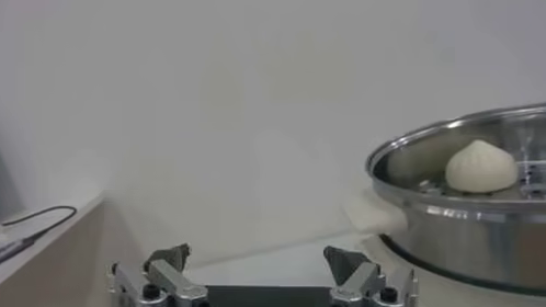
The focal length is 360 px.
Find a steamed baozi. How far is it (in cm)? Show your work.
Pixel: (481, 167)
Endpoints: (481, 140), (481, 192)
Size in the image = 192 - 140 = 52 px
True size ≈ 6.3 cm
Distance from the camera = focal length × true size / size in the image = 360 × 6.3 / 52 = 43.6 cm
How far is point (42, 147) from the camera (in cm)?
72.9
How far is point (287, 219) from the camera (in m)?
0.71
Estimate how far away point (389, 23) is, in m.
0.62
